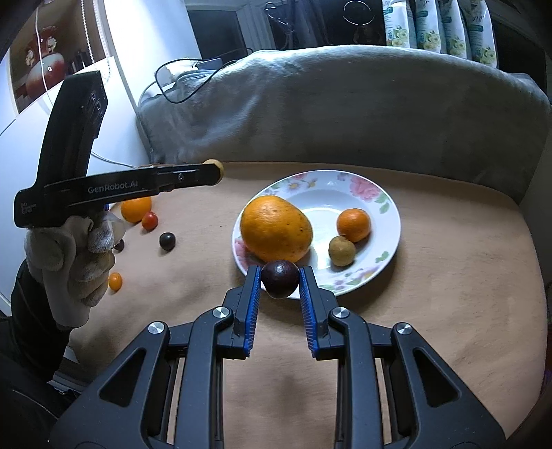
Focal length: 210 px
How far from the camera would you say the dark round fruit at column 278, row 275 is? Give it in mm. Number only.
114

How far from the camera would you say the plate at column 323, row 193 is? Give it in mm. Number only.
270

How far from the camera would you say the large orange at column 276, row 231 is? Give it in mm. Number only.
179

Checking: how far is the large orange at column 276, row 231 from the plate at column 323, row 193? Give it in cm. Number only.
11.7

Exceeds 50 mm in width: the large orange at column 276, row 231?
yes

